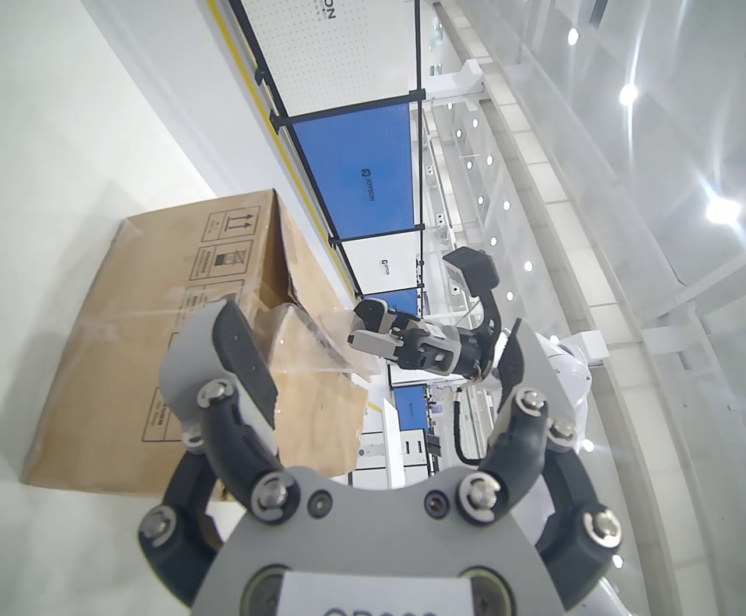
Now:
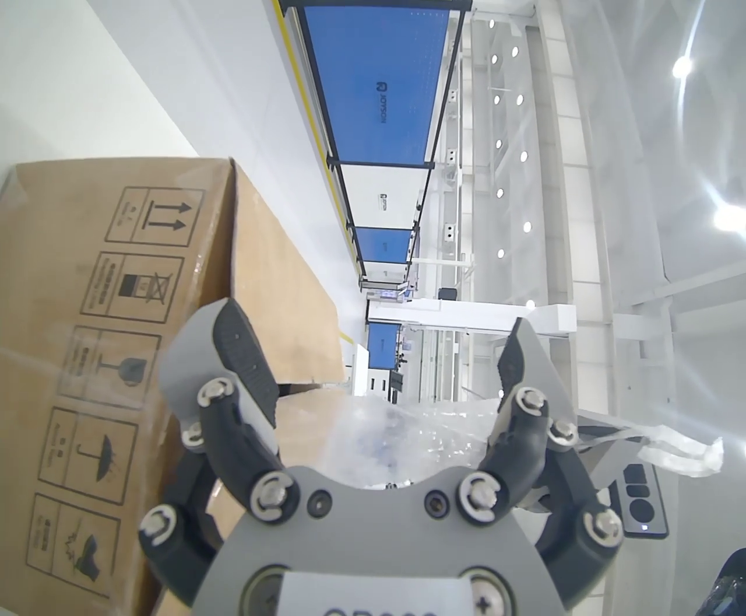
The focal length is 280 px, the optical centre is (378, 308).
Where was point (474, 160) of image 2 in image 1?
[462, 218]
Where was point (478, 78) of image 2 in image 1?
[448, 151]
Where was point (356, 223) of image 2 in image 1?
[364, 291]
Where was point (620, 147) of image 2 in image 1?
[593, 176]
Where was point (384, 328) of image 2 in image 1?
[410, 392]
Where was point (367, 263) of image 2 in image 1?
hidden
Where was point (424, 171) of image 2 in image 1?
[417, 233]
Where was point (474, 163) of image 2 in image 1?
[462, 220]
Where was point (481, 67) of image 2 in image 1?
[449, 142]
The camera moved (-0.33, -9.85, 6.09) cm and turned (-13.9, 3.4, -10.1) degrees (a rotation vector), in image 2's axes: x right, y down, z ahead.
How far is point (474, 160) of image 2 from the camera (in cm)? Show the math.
Same point in image 1: (462, 218)
Lens distortion: small
With the camera's turn undone = (462, 218) rotated by (13.9, -3.4, 10.1) degrees = (474, 155)
Shift in y = 155 - 160 = -5 px, too small to triangulate
Depth by eye ~ 691.3 cm
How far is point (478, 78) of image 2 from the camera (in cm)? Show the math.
Same point in image 1: (448, 151)
Lens distortion: too large to triangulate
Depth by eye ~ 684.5 cm
